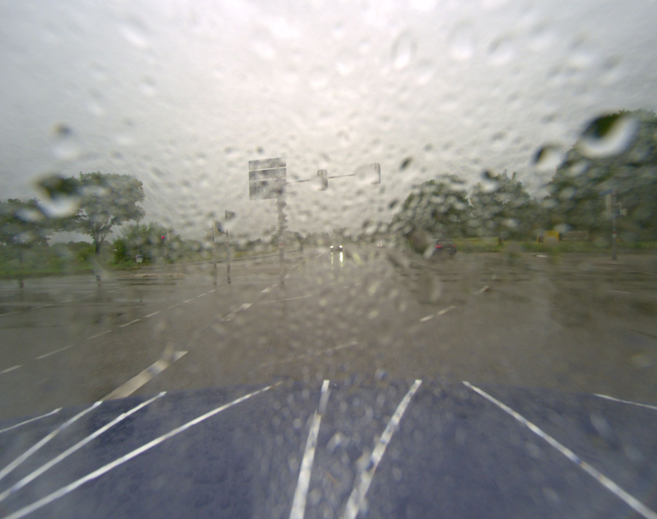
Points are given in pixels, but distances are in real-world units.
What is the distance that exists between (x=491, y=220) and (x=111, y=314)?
38050mm

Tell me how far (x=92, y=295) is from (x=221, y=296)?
213 inches

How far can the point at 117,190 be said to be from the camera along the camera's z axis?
25.0m

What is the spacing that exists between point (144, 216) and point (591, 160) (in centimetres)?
4313

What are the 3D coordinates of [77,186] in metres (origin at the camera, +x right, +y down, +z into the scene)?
(-22.71, -6.62, 24.13)

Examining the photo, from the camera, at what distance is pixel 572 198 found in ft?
80.3

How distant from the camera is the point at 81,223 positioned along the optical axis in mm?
24292

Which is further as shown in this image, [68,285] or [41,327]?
[68,285]

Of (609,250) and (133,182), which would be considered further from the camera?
(133,182)

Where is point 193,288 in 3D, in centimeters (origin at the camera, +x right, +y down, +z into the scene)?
(-532, 112, 1076)

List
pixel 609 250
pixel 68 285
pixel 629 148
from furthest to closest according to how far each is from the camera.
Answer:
1. pixel 609 250
2. pixel 629 148
3. pixel 68 285

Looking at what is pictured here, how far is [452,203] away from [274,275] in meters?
33.9

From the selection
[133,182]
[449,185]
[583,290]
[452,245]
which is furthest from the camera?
[449,185]

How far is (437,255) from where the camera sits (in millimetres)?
20502

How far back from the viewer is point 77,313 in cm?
734

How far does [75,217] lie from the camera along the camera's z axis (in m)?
23.8

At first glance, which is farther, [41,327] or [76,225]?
[76,225]

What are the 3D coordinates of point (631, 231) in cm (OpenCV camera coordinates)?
(4542, -419, 4099)

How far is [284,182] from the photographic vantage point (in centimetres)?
1697

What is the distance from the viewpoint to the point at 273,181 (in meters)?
17.1

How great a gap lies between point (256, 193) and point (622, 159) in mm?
29440

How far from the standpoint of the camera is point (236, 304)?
757 cm

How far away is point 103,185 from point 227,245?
64.2 feet
